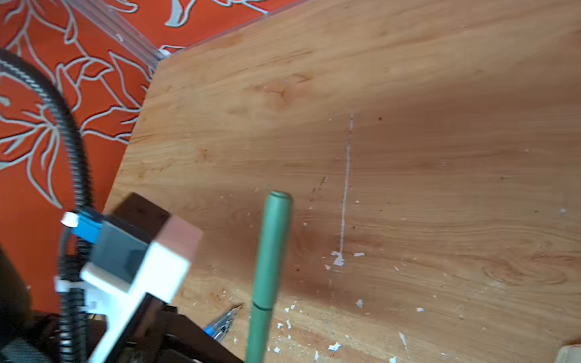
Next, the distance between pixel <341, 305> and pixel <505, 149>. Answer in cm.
18.8 cm.
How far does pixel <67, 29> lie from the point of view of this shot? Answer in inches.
25.9 in.
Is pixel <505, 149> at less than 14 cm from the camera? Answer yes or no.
No.
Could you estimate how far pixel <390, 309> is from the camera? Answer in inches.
12.1 in.
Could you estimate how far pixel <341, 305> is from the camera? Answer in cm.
33.0 cm.
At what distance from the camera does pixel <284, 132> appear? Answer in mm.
460 mm.
